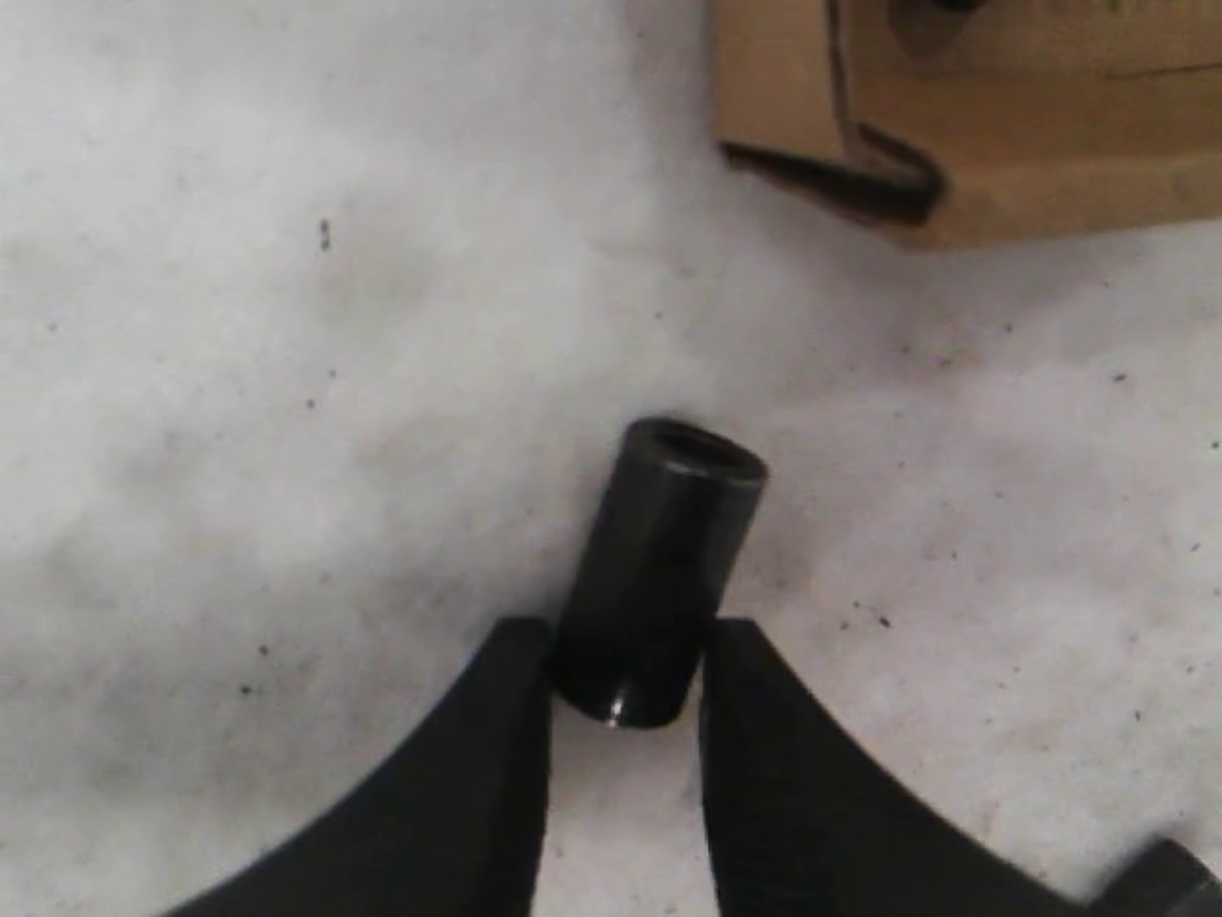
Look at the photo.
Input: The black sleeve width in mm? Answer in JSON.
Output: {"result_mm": 17}
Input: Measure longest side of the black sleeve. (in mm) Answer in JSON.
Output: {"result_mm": 37}
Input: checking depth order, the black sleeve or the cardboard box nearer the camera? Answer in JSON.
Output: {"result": "cardboard box"}
